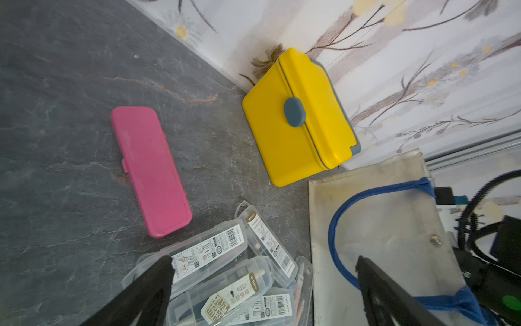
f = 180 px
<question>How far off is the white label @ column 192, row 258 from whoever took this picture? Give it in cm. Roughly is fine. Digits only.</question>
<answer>19</answer>
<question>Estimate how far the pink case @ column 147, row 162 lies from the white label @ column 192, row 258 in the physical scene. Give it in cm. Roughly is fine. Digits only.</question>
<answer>12</answer>
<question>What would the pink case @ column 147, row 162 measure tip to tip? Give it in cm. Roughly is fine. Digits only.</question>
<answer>15</answer>
